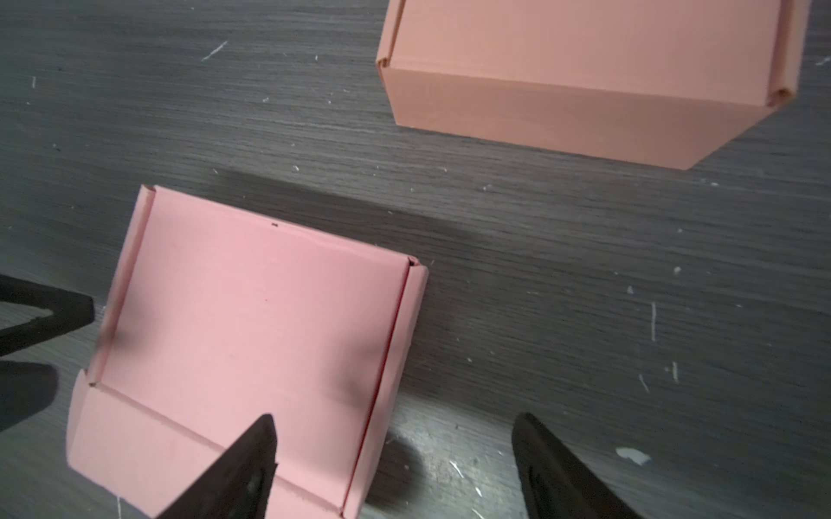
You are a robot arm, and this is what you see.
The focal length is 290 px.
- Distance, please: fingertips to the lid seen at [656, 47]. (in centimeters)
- approx 16.0cm
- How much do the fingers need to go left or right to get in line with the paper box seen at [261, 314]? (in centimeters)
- Looks like 6.0cm to the left.
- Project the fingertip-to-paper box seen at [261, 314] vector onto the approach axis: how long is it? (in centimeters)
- Something like 4.7cm.
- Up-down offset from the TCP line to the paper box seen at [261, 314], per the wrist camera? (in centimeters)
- 0.8cm up in the tool frame.
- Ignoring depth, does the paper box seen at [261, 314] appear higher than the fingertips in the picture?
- Yes.
